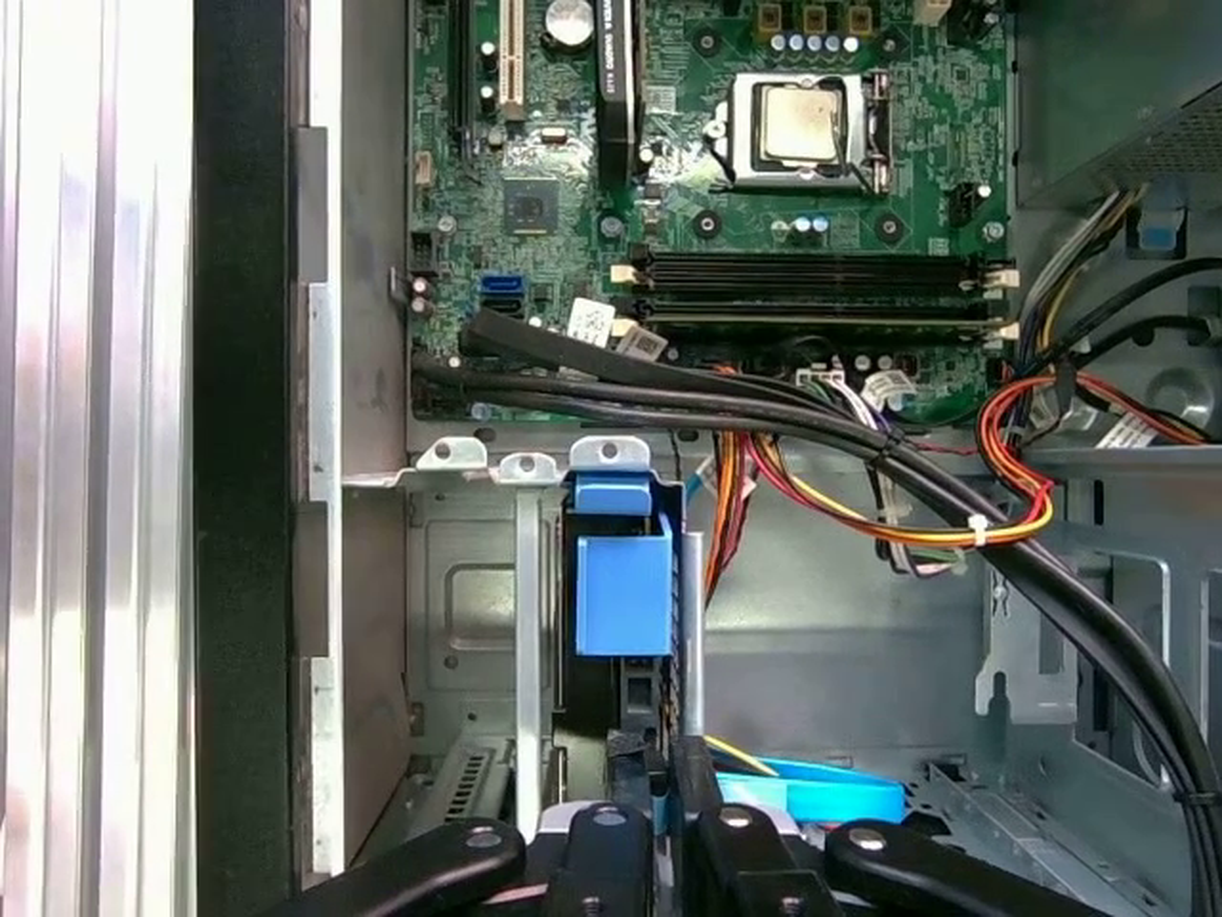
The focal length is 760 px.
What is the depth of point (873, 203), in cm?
31.0
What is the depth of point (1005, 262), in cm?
29.9
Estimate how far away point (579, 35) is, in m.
0.300
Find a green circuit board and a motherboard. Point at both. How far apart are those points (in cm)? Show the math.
Green circuit board: pixel (948, 86), depth ≈ 31.1 cm
Motherboard: pixel (697, 180), depth ≈ 30.8 cm
Offset in the image plane ≈ 11.2 cm
Depth offset = 31.1 - 30.8 = 0.3 cm
Total distance = sqrt(offset in the image plane^2 + depth offset^2) = sqrt(11.2^2 + 0.3^2) = 11.2 cm
